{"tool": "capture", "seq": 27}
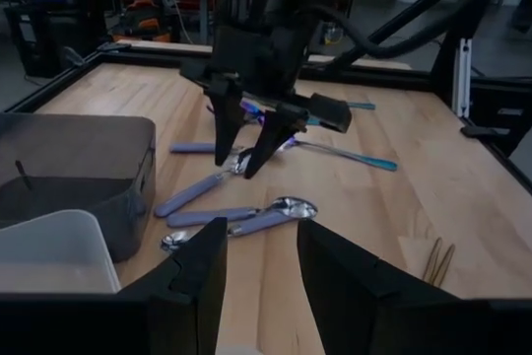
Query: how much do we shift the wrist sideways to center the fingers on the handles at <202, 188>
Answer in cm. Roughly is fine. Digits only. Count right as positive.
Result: -5
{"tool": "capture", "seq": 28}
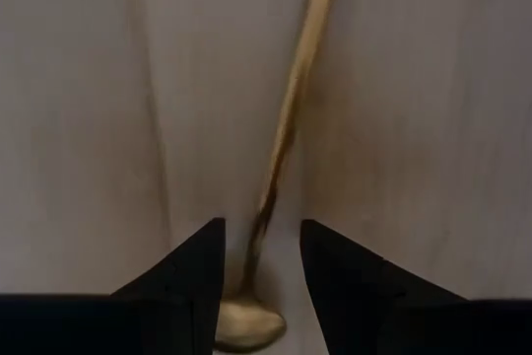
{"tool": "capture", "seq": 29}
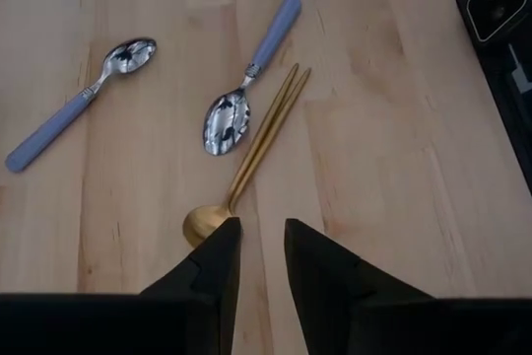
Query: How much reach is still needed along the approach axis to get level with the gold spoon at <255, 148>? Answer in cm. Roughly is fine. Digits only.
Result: 15
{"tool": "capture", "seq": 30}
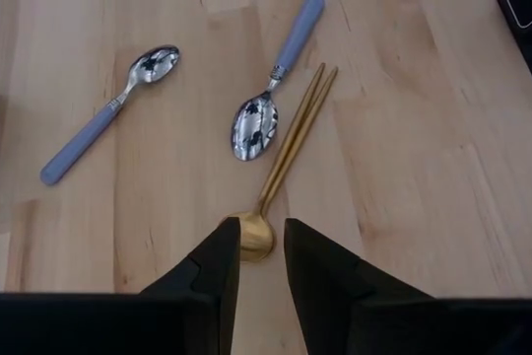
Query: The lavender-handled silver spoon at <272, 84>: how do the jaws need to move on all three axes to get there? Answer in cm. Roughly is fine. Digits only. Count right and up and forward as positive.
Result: [+2, +4, +18]
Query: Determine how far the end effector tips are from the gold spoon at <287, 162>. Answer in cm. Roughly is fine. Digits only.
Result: 14
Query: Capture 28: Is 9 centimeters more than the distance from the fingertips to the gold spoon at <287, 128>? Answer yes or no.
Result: Yes.
